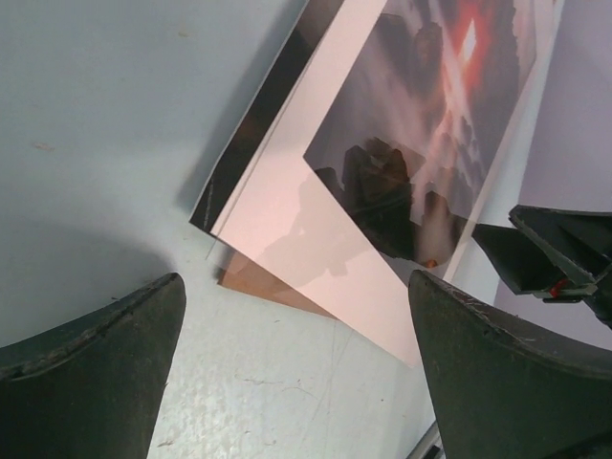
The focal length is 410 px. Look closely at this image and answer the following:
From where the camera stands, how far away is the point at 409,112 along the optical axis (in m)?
0.253

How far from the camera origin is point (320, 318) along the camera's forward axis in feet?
0.787

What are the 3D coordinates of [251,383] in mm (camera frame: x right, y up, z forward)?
(-28, -77, 204)

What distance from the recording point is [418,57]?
245mm

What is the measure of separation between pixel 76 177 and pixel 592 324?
0.696 metres

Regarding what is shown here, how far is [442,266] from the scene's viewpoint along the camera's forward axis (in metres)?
0.379

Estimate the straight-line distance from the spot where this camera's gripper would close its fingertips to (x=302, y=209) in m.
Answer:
0.054

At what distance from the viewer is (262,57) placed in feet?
0.503

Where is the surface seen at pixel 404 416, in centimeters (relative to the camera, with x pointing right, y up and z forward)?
(9.9, -18.9, 41.5)

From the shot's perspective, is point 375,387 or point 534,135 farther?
point 534,135

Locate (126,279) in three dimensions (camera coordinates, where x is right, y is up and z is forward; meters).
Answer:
(-0.059, -0.017, 0.134)

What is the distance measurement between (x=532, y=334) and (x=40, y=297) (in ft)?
0.416

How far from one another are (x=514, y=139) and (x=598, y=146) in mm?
166

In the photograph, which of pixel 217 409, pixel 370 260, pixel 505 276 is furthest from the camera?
pixel 505 276

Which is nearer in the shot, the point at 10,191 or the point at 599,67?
the point at 10,191

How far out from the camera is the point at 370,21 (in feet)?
0.654

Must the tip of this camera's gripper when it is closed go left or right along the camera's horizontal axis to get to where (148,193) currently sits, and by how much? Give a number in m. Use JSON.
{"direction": "left", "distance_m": 0.045}

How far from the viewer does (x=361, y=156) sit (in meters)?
0.223

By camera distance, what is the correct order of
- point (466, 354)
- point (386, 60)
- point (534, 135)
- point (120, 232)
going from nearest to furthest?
point (466, 354)
point (120, 232)
point (386, 60)
point (534, 135)

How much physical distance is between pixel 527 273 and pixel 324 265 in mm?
286

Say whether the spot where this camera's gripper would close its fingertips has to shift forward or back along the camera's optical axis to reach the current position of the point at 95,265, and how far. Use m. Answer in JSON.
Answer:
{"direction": "back", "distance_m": 0.025}

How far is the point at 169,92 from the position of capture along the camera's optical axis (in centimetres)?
12.8

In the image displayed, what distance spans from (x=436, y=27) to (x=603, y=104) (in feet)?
1.352

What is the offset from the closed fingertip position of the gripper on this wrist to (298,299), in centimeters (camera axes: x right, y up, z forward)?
(0.2, -1.9, 6.6)

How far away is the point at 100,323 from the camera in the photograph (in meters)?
0.093

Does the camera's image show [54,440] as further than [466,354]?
No

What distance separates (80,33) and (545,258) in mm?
441
